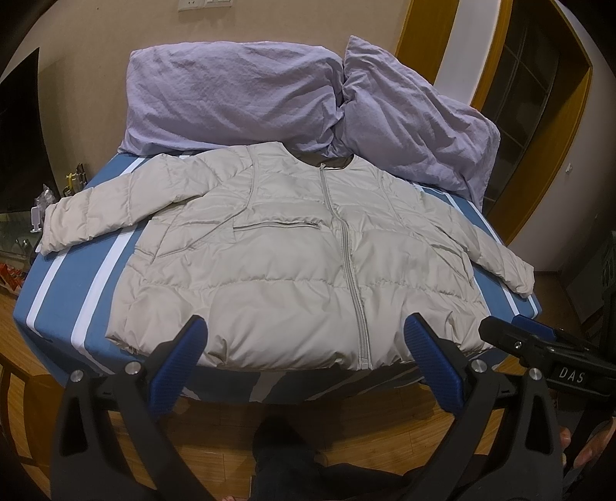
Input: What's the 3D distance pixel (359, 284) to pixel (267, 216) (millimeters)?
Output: About 158 millimeters
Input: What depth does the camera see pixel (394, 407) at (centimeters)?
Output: About 85.8 centimeters
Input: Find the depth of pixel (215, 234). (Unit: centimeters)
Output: About 30.3 centimeters
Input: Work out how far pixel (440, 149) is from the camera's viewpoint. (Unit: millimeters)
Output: About 593 millimeters
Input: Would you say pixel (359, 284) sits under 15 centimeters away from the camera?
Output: Nope
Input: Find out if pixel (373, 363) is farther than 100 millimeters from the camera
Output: Yep
